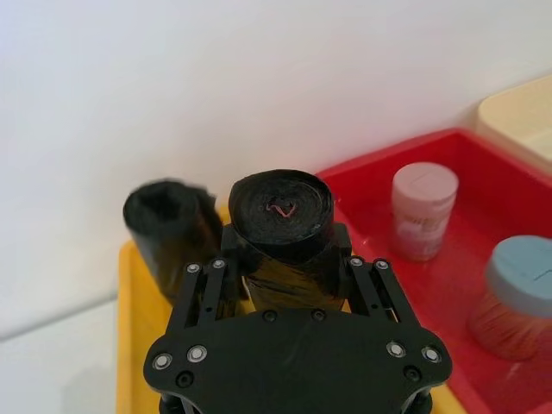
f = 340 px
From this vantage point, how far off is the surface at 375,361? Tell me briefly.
103 mm from the camera.
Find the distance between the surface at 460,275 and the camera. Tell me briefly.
Estimated at 313 mm.
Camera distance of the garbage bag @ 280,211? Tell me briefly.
That's 150 mm.
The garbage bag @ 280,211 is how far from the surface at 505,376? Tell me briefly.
Close to 227 mm.
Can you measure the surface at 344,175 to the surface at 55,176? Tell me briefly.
About 253 mm, straight-line.
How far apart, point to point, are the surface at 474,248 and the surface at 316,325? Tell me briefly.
I get 282 mm.
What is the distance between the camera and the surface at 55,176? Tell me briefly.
The camera is 248 mm from the surface at 55,176.
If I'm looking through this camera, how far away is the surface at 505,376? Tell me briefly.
It's about 246 mm away.
